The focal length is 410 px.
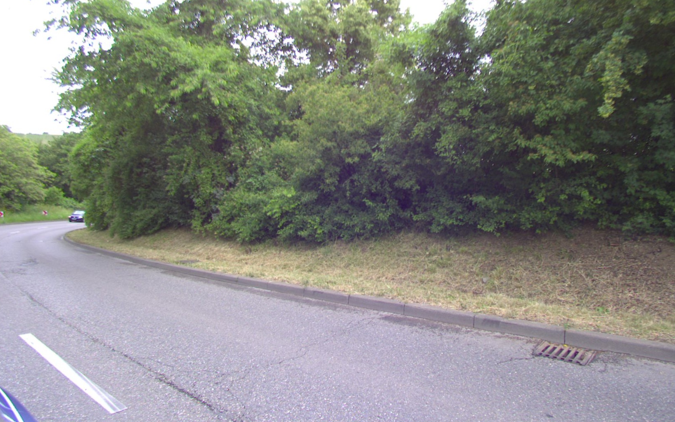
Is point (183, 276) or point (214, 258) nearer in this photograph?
point (183, 276)

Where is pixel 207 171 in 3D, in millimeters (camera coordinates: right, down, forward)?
(-4081, -1197, 12962)

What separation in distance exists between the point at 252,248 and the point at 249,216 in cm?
141

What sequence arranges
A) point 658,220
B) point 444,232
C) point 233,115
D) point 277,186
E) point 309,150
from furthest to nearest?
1. point 233,115
2. point 277,186
3. point 309,150
4. point 444,232
5. point 658,220

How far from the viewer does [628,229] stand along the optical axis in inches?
255

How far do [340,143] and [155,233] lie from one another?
12.7 m

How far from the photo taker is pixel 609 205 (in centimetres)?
670

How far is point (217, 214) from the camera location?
14417 millimetres

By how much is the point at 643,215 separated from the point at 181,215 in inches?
556

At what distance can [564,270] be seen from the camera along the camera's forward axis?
6269 mm

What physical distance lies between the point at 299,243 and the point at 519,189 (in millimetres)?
5371

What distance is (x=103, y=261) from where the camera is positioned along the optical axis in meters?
12.8

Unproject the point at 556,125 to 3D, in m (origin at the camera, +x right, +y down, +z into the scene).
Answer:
(3.31, -1.25, 6.18)

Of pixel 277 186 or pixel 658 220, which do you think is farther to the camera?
pixel 277 186

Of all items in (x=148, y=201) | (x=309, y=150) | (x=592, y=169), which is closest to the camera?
(x=592, y=169)

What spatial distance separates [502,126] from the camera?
6660mm

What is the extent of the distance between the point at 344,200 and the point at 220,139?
6750mm

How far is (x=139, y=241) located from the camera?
17945mm

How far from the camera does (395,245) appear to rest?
8.73 m

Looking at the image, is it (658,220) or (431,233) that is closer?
(658,220)

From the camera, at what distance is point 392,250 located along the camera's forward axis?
855cm

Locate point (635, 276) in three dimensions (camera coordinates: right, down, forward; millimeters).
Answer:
(4131, 877, 5689)

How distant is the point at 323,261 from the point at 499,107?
478 centimetres
